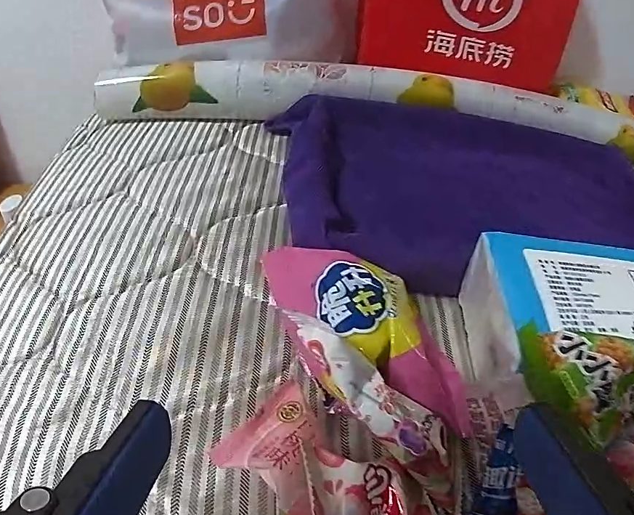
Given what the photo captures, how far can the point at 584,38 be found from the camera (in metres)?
0.491

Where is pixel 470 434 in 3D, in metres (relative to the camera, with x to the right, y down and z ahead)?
(0.075, 0.087, 0.198)

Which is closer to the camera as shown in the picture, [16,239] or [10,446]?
[10,446]

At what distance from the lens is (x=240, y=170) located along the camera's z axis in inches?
14.53

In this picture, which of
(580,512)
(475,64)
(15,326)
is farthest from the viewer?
(475,64)

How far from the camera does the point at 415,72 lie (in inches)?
15.57

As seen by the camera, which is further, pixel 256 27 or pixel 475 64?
pixel 475 64

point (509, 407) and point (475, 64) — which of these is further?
point (475, 64)

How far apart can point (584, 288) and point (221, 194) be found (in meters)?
0.265

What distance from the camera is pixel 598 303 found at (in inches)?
8.10

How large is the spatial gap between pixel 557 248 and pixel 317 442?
17.7cm

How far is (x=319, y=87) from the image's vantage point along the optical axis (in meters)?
0.393

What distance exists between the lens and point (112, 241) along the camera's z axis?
298 mm

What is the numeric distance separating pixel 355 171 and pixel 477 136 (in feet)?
0.462

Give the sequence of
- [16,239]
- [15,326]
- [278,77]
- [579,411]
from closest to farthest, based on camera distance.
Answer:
[579,411]
[15,326]
[16,239]
[278,77]

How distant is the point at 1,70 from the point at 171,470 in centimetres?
65.2

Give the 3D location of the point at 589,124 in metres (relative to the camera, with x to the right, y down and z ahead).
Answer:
(0.293, -0.149, 0.405)

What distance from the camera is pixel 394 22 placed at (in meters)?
0.402

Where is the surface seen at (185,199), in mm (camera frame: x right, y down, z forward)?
(-102, -46, 336)

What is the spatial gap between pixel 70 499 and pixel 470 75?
0.487 meters

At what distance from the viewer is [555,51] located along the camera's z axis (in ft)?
1.318

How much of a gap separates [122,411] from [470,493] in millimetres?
181

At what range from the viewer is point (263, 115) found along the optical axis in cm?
41.7
